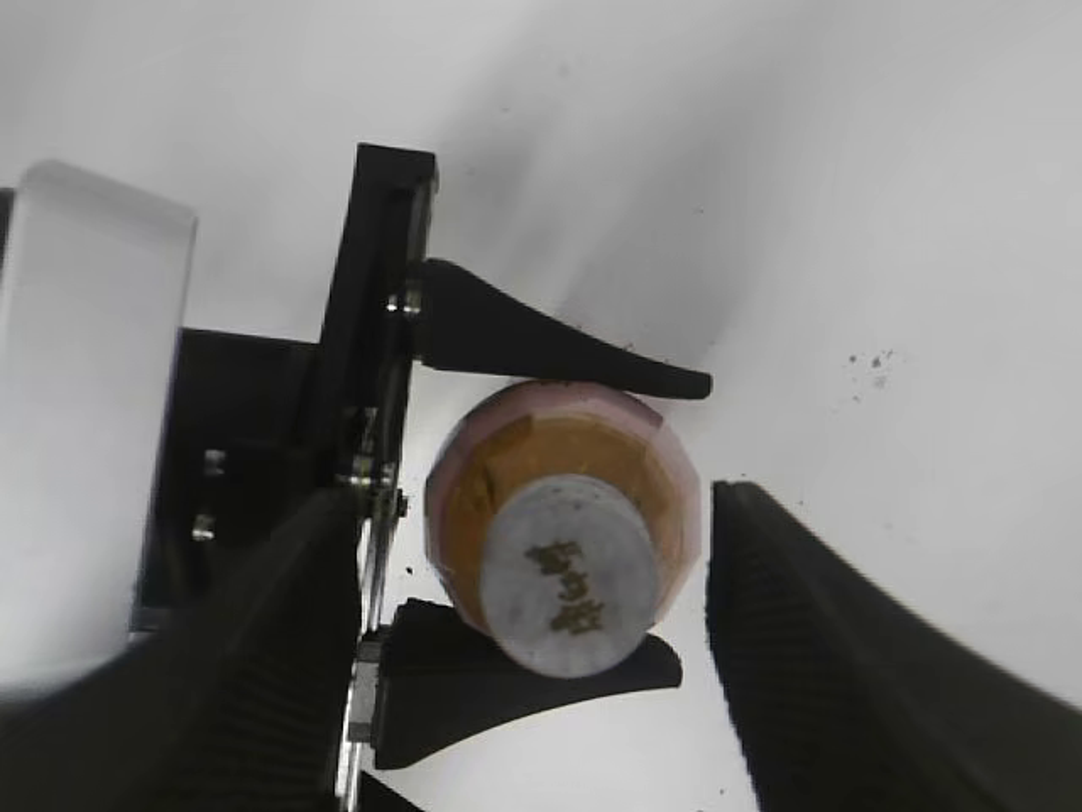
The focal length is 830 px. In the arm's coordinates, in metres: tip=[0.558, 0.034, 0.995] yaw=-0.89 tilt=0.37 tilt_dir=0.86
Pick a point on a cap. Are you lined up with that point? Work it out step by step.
Cap: pixel (567, 577)
Going straight down, the gripper lands at: (539, 538)
Gap right in the image: about 0.004 m
Gap up in the image: about -0.006 m
Image right, in the arm's axes = (cos(yaw), sin(yaw)) = (cos(-0.89), sin(-0.89)) = (0.629, -0.777)
Image up, in the arm's axes = (-sin(yaw), cos(yaw)) = (0.777, 0.629)
Move = gap right * image right + gap up * image up = 0.004 * (0.629, -0.777) + (-0.006) * (0.777, 0.629) = (-0.002, -0.007) m
Goal = tip + move = (0.558, 0.034) + (-0.002, -0.007) = (0.556, 0.027) m
Distance to move = sqrt((-0.002)^2 + (-0.007)^2) = 0.007 m
Lined up (within 0.02 m)? 0.007 < 0.02, so yes
